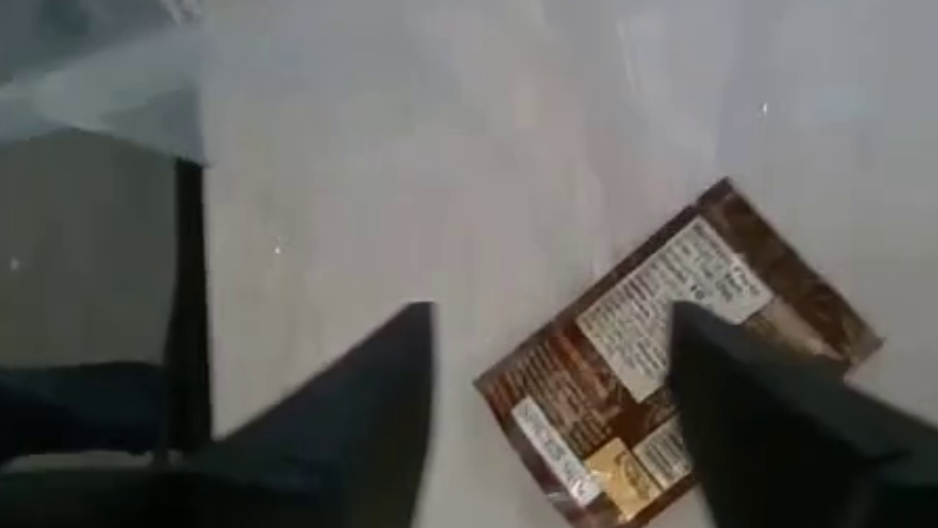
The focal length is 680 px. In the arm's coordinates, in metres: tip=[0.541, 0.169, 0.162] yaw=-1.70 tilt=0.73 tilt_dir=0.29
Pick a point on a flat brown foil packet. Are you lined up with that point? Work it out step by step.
Flat brown foil packet: at (633, 338)
Where the gripper would land if lowered vertically: (668, 380)
Gap right in the image: about -0.012 m
Gap up in the image: about 0.016 m
Image right, in the arm's axes = (cos(yaw), sin(yaw)) = (cos(-1.70), sin(-1.70)) = (-0.129, -0.992)
Image up, in the arm's axes = (-sin(yaw), cos(yaw)) = (0.992, -0.129)
Move = gap right * image right + gap up * image up = -0.012 * (-0.129, -0.992) + 0.016 * (0.992, -0.129) = (0.017, 0.010) m
New position = tip + move = (0.541, 0.169) + (0.017, 0.010) = (0.558, 0.179) m
Distance to move = sqrt(0.017^2 + 0.010^2) = 0.01972 m
Lined up (within 0.02 m)? 0.01972 < 0.02, so yes
